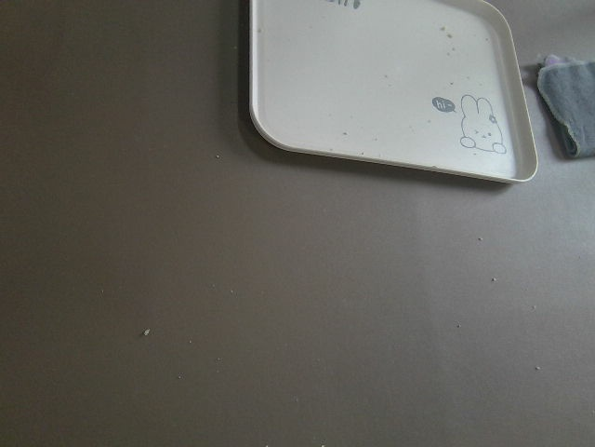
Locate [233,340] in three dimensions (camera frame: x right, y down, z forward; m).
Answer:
(-0.044, 0.078, 0.295)

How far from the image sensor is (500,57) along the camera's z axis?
1.605ft

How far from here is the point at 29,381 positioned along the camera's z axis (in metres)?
0.246

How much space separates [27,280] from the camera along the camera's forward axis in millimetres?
260

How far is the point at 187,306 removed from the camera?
0.290 metres

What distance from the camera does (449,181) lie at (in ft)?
1.348

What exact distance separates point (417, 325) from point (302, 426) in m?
0.124

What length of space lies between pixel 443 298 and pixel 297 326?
137 mm

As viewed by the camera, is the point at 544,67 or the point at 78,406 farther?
the point at 544,67

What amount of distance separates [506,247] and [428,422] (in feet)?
0.601

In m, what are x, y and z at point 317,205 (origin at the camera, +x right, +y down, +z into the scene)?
(0.016, -0.017, 0.349)

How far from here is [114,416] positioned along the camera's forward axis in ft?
0.844

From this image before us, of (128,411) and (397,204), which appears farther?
(397,204)

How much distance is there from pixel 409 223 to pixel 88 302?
257 millimetres

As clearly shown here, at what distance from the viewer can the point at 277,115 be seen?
356 millimetres

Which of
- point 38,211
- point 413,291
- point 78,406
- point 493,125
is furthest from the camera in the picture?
point 493,125

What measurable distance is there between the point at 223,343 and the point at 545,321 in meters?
0.305

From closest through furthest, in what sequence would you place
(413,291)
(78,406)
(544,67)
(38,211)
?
(78,406), (38,211), (413,291), (544,67)

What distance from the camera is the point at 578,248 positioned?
0.452 metres

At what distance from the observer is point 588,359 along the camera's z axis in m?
0.413

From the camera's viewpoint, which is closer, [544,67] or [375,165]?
[375,165]

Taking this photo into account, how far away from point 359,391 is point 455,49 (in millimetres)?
364

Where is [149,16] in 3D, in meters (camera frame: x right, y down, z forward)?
(-0.117, -0.165, 0.340)
